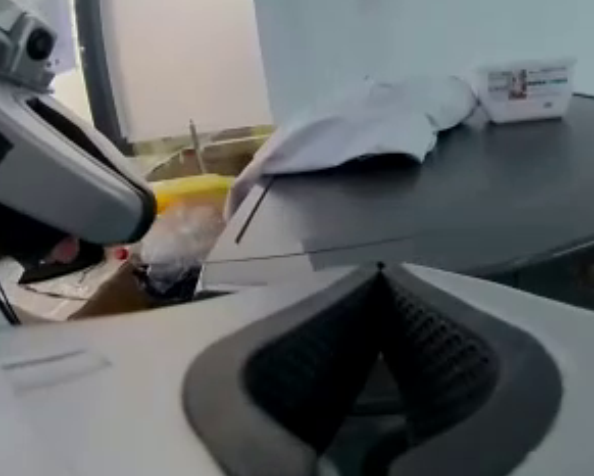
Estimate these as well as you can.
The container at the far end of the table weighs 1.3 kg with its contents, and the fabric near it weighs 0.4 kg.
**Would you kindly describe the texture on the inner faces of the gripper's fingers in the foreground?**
The inner faces are dark and covered in a grid-like pattern of small bumps or dimples.

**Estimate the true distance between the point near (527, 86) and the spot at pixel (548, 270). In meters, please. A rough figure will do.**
0.3 m

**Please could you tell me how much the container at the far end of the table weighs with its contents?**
1.3 kg

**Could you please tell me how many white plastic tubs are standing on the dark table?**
One tub

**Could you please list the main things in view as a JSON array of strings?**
["robot gripper", "another robot arm", "dark tabletop", "crumpled pale cloth", "white plastic tub", "clear plastic bag"]

